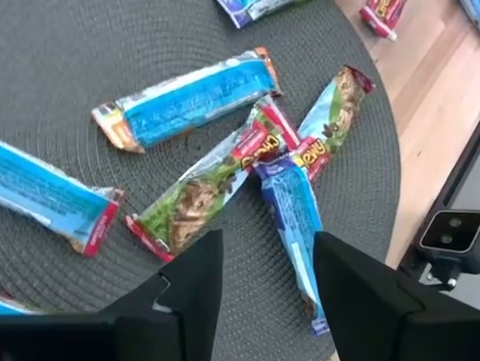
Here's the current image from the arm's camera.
| required lateral move for the light blue bar at [292, 219] | right |
| fingers to the red-and-green bar at [217, 178] forward along the gripper's pointing direction (mm) | 107 |
| the light blue bar at [292, 219] observed depth (mm) | 224 |
| the red-and-green bar at [217, 178] left-right offset from the jaws (mm; positive means right) | -25 |
